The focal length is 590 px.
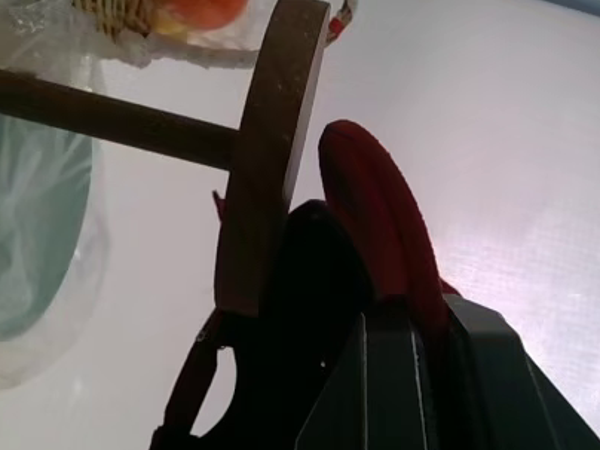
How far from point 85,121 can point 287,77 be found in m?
0.061

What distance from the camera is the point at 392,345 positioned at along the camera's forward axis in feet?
0.243

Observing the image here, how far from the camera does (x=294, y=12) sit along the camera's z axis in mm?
140

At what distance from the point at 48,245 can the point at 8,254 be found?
6.9 cm

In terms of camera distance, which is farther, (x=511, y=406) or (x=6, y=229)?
(x=6, y=229)

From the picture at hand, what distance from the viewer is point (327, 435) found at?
6.4 cm

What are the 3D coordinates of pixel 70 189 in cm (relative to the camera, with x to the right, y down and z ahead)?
(-18.4, -2.8, 48.5)

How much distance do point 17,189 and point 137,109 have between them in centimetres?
28.7

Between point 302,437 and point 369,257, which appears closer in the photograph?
point 302,437

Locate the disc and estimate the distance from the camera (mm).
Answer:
[274,137], 123 mm

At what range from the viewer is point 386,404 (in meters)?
0.065

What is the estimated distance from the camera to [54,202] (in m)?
0.463

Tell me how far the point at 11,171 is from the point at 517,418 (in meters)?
0.396

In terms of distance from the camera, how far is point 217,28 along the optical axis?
1.549ft

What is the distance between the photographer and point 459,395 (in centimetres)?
6.9

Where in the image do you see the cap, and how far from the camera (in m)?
[375,204], 0.108 m

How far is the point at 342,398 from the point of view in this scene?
68 millimetres

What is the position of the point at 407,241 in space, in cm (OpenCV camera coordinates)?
(1.8, 0.3, 9.7)

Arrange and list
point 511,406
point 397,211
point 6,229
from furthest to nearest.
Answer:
point 6,229
point 397,211
point 511,406
